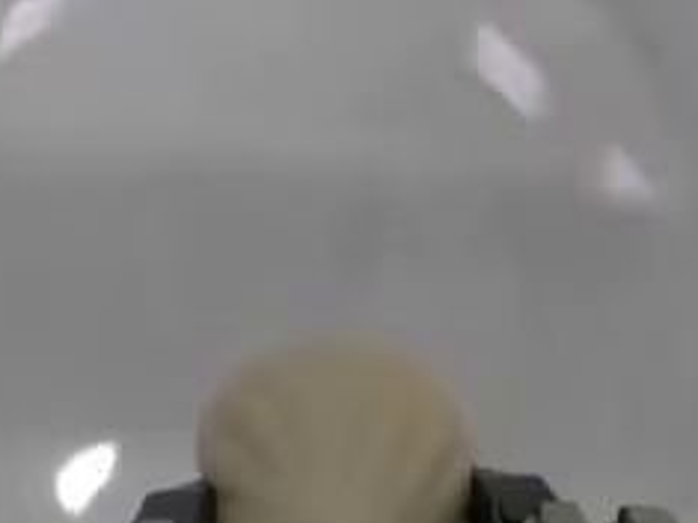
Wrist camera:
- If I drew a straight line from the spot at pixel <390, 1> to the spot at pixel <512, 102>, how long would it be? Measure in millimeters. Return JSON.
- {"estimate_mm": 57}
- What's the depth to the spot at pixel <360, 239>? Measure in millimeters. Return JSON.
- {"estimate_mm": 349}
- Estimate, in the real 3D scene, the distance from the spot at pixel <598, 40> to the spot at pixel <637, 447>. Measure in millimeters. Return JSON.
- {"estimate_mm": 148}
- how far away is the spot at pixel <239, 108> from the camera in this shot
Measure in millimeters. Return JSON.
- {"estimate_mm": 342}
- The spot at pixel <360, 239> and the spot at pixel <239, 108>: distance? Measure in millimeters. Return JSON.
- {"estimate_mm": 63}
